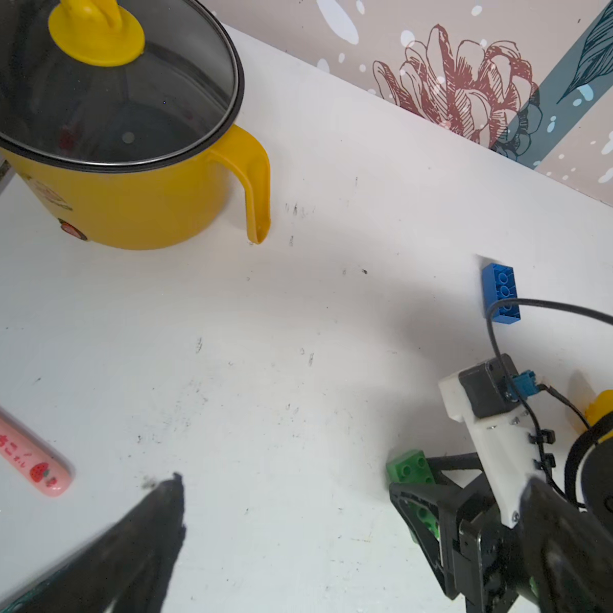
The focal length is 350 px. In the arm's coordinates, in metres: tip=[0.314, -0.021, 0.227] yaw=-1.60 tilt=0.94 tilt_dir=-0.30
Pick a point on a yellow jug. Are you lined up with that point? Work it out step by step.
Yellow jug: pixel (101, 90)
Going straight down, the gripper lands at: (259, 474)
Gap right in the image ~ -0.129 m
Gap up in the image ~ 0.200 m
Image right, in the arm's axes = (cos(yaw), sin(yaw)) = (cos(-1.60), sin(-1.60)) = (-0.029, -1.000)
Image up, in the arm's axes = (-sin(yaw), cos(yaw)) = (1.000, -0.029)
Move = gap right * image right + gap up * image up = -0.129 * (-0.029, -1.000) + 0.200 * (1.000, -0.029) = (0.204, 0.123) m
Target = tip + move = (0.314, -0.021) + (0.204, 0.123) = (0.518, 0.102) m
Length of the move = sqrt(0.204**2 + 0.123**2) = 0.238 m
Lined up (within 0.02 m)? 0.238 >= 0.02, so no
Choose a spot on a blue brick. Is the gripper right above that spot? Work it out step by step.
Blue brick: pixel (496, 275)
Going straight down, the gripper lands at: (259, 474)
Gap right in the image ~ 0.259 m
Gap up in the image ~ 0.203 m
Image right, in the arm's axes = (cos(yaw), sin(yaw)) = (cos(-1.60), sin(-1.60)) = (-0.029, -1.000)
Image up, in the arm's axes = (-sin(yaw), cos(yaw)) = (1.000, -0.029)
Move = gap right * image right + gap up * image up = 0.259 * (-0.029, -1.000) + 0.203 * (1.000, -0.029) = (0.195, -0.265) m
Target = tip + move = (0.314, -0.021) + (0.195, -0.265) = (0.509, -0.286) m
Length of the move = sqrt(0.195**2 + (-0.265)**2) = 0.329 m
Lined up (within 0.02 m)? 0.329 >= 0.02, so no
